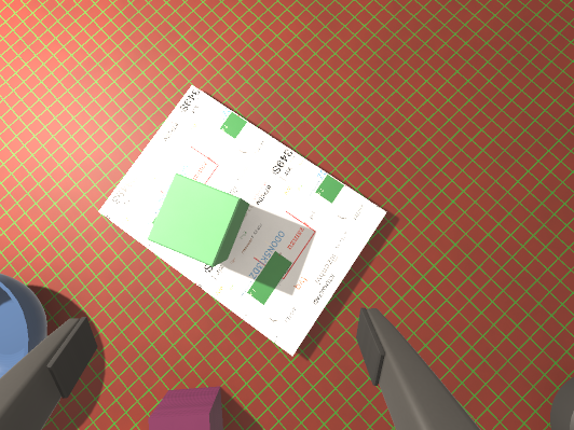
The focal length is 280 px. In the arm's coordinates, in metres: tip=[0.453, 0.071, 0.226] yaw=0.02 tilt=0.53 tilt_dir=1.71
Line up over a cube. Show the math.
Cube: pixel (199, 221)
Spot straight below the gripper: (259, 271)
Error right in the image ≈ -0.040 m
Error up in the image ≈ 0.047 m
Image right, in the arm's axes = (cos(yaw), sin(yaw)) = (cos(0.02), sin(0.02)) = (1.000, 0.020)
Image up, in the arm's axes = (-sin(yaw), cos(yaw)) = (-0.020, 1.000)
Move = error right × image right + error up × image up = -0.040 × (1.000, 0.020) + 0.047 × (-0.020, 1.000) = (-0.041, 0.046) m
Target = tip + move = (0.453, 0.071) + (-0.041, 0.046) = (0.412, 0.117) m
Length of the move = √((-0.041)² + 0.046²) = 0.062 m
Lined up to begin with (within 0.02 m)? 0.062 ≥ 0.02, so no
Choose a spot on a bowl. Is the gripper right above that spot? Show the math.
Bowl: pixel (0, 327)
Spot straight below the gripper: (259, 271)
Error right in the image ≈ -0.255 m
Error up in the image ≈ -0.048 m
Image right, in the arm's axes = (cos(yaw), sin(yaw)) = (cos(0.02), sin(0.02)) = (1.000, 0.020)
Image up, in the arm's axes = (-sin(yaw), cos(yaw)) = (-0.020, 1.000)
Move = error right × image right + error up × image up = -0.255 × (1.000, 0.020) + (-0.048) × (-0.020, 1.000) = (-0.254, -0.053) m
Target = tip + move = (0.453, 0.071) + (-0.254, -0.053) = (0.199, 0.018) m
Length of the move = √((-0.254)² + (-0.053)²) = 0.259 m
Lined up (within 0.02 m)? 0.259 ≥ 0.02, so no
